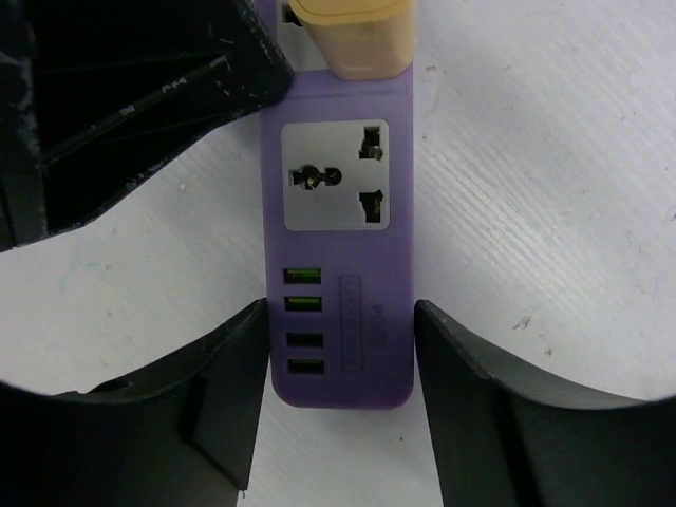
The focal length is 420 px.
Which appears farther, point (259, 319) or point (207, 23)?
point (259, 319)

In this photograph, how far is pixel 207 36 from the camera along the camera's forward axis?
0.266 feet

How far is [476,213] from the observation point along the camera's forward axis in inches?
6.08

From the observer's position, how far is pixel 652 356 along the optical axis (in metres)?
0.154

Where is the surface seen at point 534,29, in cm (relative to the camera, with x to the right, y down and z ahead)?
(6.6, -8.1, 14.3)

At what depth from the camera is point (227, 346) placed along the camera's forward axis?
0.098 meters

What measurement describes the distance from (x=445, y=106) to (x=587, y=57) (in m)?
0.051

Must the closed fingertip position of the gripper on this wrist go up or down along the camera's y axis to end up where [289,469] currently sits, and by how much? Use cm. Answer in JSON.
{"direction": "down", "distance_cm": 7.3}

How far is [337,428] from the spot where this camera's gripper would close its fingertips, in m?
0.058

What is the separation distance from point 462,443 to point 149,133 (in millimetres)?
98

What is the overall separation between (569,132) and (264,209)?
11.1 cm

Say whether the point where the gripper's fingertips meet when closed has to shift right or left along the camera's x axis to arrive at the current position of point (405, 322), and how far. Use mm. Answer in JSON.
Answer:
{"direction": "right", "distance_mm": 20}

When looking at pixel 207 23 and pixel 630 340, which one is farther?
pixel 630 340

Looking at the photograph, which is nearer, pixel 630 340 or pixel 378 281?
pixel 378 281

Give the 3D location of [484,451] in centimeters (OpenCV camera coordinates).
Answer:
(2.5, 3.5, 7.6)

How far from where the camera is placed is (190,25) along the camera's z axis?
0.076 m

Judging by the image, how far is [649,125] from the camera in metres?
0.143

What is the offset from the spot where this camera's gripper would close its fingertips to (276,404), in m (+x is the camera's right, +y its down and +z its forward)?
(-0.028, 0.043, 0.026)

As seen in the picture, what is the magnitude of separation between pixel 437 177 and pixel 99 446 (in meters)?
0.133

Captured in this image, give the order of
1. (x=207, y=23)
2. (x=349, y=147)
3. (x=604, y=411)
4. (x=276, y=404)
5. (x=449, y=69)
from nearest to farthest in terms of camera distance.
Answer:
(x=604, y=411) < (x=207, y=23) < (x=349, y=147) < (x=449, y=69) < (x=276, y=404)

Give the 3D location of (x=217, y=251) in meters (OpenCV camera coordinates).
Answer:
(-0.053, -0.003, 0.169)

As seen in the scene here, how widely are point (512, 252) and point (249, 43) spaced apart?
0.375ft

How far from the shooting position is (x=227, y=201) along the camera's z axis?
0.543ft

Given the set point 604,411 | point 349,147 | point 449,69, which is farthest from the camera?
point 449,69

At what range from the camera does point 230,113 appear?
0.112 metres

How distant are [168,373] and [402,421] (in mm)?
114

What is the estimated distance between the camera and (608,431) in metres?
0.045
